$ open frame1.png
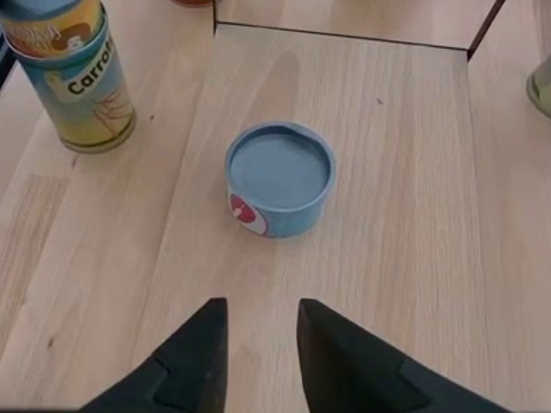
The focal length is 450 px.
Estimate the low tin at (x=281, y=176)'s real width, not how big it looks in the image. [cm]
Approximately 6cm
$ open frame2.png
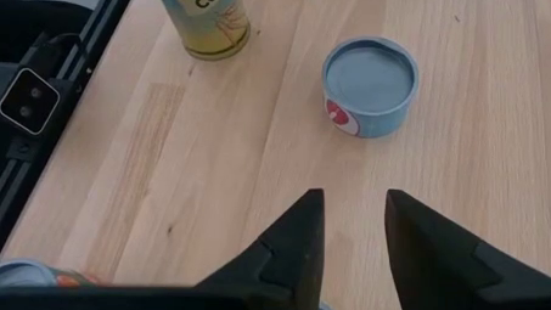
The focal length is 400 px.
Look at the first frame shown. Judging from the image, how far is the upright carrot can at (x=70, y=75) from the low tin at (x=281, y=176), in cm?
Approximately 16cm
